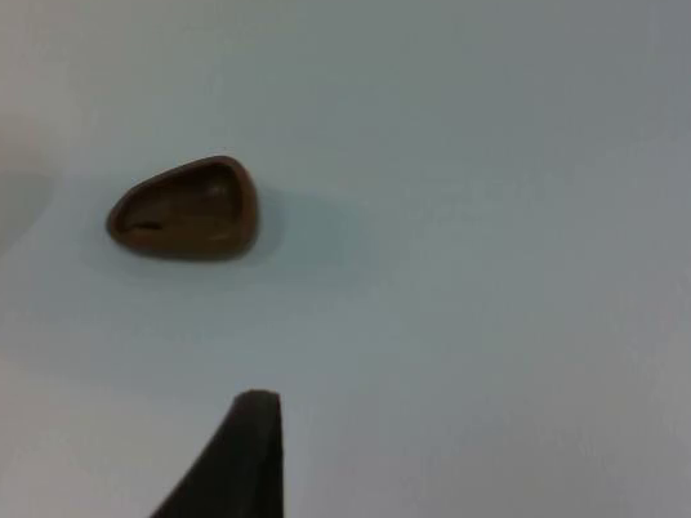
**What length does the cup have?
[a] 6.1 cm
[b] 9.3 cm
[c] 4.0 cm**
b

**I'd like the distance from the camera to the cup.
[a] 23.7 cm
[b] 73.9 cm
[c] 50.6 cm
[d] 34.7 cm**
c

